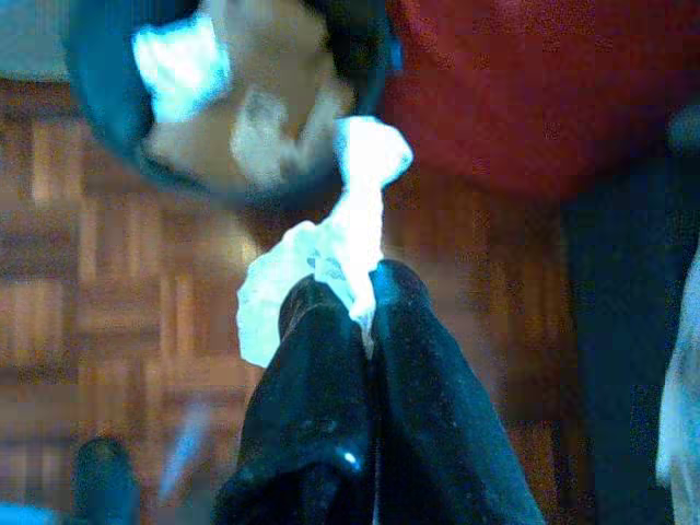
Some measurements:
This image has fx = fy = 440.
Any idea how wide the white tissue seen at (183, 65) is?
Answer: 9.1 cm
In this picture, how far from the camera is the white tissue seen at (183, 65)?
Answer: 46.1 cm
